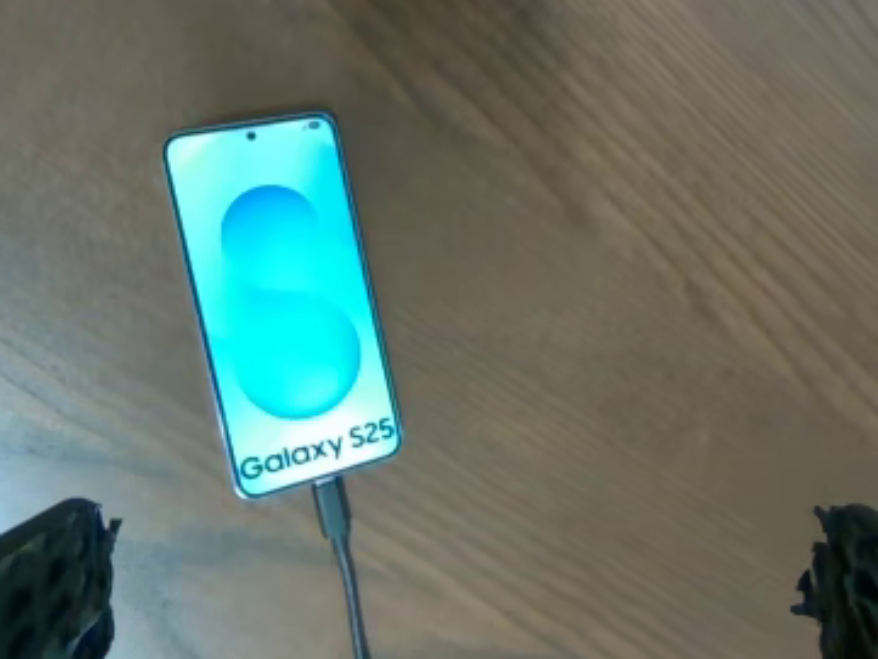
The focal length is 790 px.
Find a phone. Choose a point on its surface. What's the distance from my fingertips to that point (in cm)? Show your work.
Where the fingertips would meet: at (454, 552), depth ≈ 9.5 cm
Phone: at (256, 171), depth ≈ 31.0 cm
Ahead = object depth - fingertip depth = 31.0 - 9.5 = 21.5 cm
Right of the fingertips ≈ -8.0 cm
Down from the fingertips ≈ -7.3 cm
Distance = sqrt(ahead^2 + right^2 + down^2) = sqrt(21.5^2 + (-8.0)^2 + (-7.3)^2) = 24.1 cm
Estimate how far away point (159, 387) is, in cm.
30.2
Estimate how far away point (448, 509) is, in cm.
34.8
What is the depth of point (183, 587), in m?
0.303
